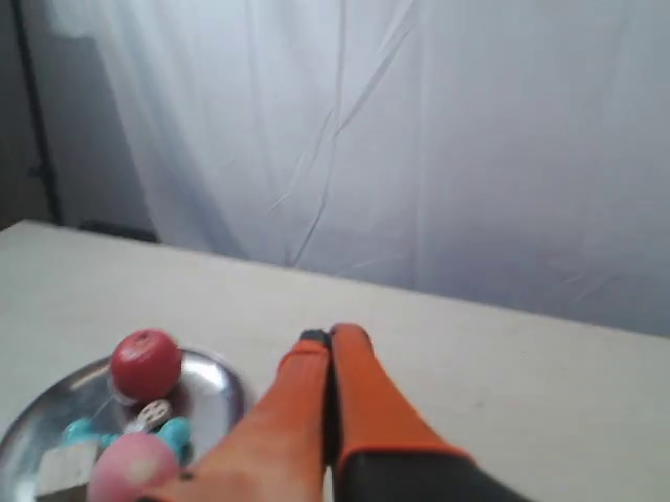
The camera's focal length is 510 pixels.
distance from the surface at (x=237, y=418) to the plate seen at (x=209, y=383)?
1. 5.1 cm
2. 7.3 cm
2. 7.3 cm

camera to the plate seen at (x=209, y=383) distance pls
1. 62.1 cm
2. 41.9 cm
1. 62.1 cm

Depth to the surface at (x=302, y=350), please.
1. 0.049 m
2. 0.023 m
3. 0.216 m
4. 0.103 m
4. 0.103 m

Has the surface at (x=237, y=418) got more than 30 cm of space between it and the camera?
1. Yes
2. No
1. Yes

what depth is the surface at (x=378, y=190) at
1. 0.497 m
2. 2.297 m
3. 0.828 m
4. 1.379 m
3. 0.828 m

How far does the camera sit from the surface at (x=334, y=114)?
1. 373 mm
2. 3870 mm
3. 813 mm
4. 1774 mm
3. 813 mm

